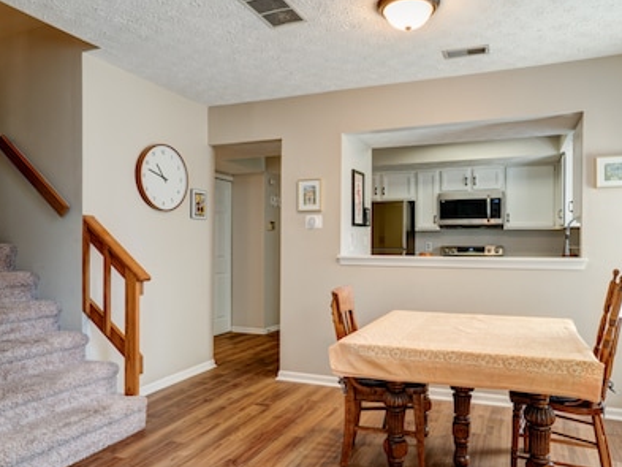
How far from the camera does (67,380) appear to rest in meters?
2.87

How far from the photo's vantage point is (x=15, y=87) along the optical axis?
3553 mm

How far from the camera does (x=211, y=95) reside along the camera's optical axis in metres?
4.06

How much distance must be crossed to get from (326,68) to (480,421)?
2781 mm

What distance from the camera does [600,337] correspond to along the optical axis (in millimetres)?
2131

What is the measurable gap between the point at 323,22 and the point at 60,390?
2.73 m

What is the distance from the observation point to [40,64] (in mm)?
3441

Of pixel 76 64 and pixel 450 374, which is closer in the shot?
pixel 450 374

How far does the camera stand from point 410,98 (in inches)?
141

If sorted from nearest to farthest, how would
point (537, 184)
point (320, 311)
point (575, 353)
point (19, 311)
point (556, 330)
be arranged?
point (575, 353) → point (556, 330) → point (19, 311) → point (320, 311) → point (537, 184)

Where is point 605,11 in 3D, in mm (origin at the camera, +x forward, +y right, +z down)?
(2364, 1657, -1242)

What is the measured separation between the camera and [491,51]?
9.61 feet

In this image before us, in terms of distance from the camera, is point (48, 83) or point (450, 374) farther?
point (48, 83)

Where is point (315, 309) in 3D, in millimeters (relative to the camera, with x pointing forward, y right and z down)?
(3899, 58, 678)

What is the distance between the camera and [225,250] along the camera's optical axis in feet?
20.0

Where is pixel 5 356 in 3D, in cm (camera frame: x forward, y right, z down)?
(283, -184, 75)

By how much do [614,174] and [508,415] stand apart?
1.86m

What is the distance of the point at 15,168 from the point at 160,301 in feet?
4.78

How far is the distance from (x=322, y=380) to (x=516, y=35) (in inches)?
119

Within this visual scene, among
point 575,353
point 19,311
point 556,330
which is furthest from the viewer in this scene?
point 19,311

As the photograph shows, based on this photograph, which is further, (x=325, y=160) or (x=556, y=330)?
(x=325, y=160)

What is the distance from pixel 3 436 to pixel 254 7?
266 centimetres

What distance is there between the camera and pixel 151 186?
12.4 ft
